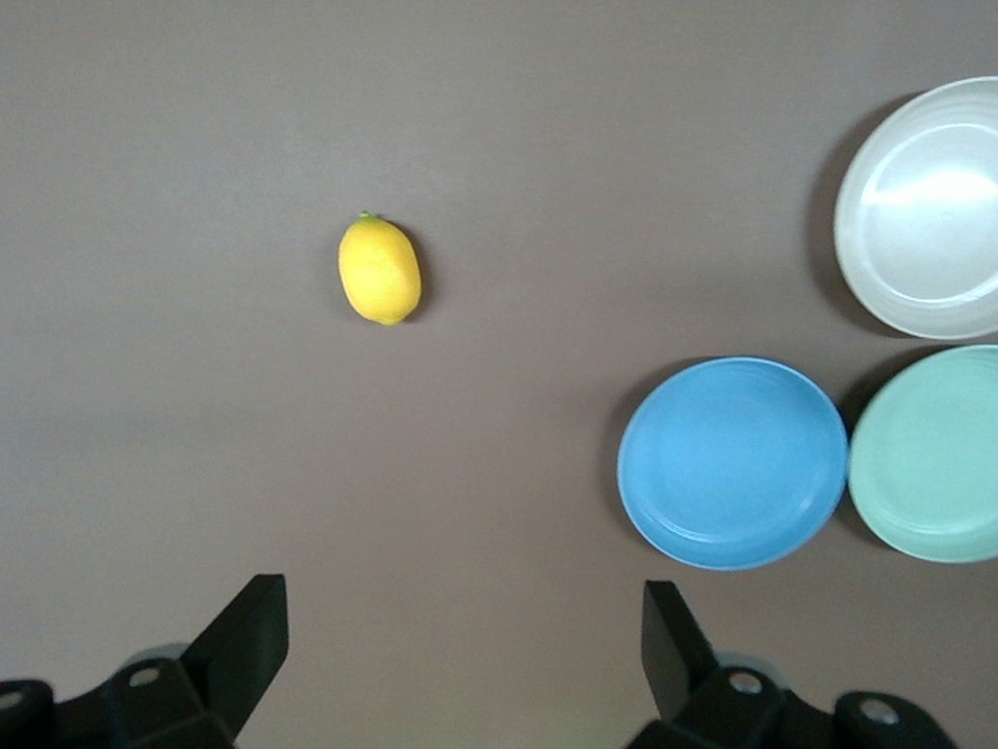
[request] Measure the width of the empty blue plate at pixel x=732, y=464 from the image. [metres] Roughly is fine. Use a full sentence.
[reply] The breadth of the empty blue plate at pixel x=732, y=464 is about 0.20 m.
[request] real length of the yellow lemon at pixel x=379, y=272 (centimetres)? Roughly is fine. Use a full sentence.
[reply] The real-world length of the yellow lemon at pixel x=379, y=272 comes to approximately 9 cm.
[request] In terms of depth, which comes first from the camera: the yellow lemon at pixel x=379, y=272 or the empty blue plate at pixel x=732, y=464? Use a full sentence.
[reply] Between the yellow lemon at pixel x=379, y=272 and the empty blue plate at pixel x=732, y=464, the lens is nearest to the yellow lemon.
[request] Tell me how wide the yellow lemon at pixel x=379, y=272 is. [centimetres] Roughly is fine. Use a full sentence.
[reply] The breadth of the yellow lemon at pixel x=379, y=272 is about 6 cm.
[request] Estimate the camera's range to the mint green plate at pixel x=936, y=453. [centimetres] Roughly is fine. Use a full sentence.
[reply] Looking through the camera, the mint green plate at pixel x=936, y=453 is about 54 cm away.
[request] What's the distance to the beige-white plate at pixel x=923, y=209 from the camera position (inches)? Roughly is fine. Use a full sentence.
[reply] Along the camera's viewing axis, the beige-white plate at pixel x=923, y=209 is 19 in out.
